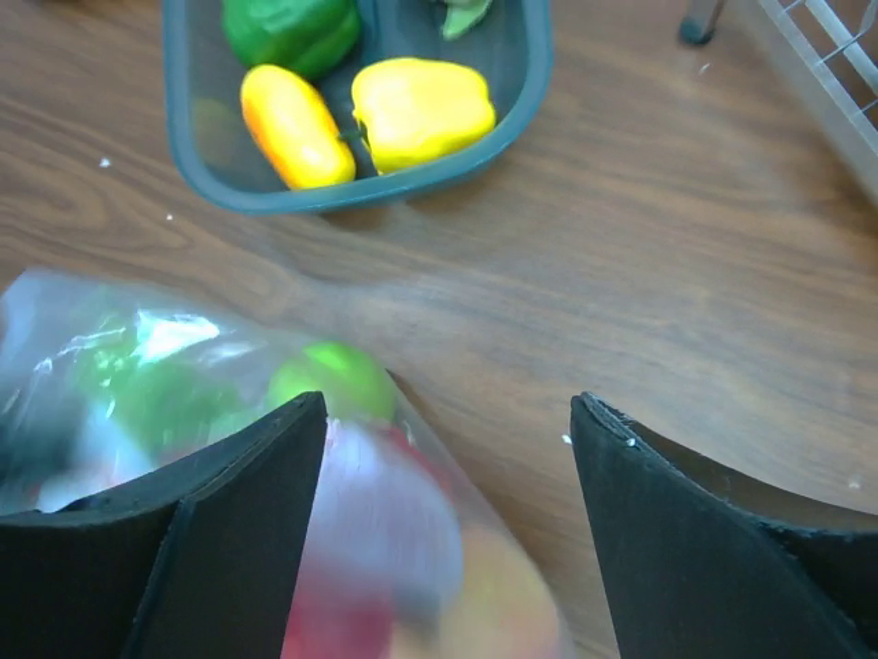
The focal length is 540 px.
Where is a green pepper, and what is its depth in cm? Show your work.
Position in the image: (297, 35)
Edge pixels: (228, 39), (357, 39)
Span in the image = 357 - 228 = 129 px
Physical span ~ 8.9 cm
Depth = focal length * physical span / span in the image = 540 * 8.9 / 129 = 37.3 cm
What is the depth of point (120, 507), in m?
0.07
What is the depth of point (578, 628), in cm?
32.4
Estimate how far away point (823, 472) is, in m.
0.31
